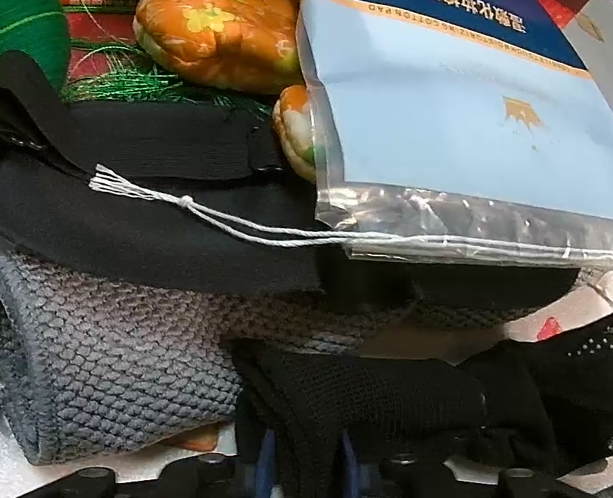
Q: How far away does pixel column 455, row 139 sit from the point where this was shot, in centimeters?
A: 16.2 centimeters
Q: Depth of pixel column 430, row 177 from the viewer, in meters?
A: 0.150 meters
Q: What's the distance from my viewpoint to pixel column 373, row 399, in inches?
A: 5.9 inches
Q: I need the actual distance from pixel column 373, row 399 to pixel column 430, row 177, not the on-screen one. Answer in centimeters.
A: 6.6 centimeters
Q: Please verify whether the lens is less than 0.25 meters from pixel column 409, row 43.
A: Yes
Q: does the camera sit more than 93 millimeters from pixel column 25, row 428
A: Yes
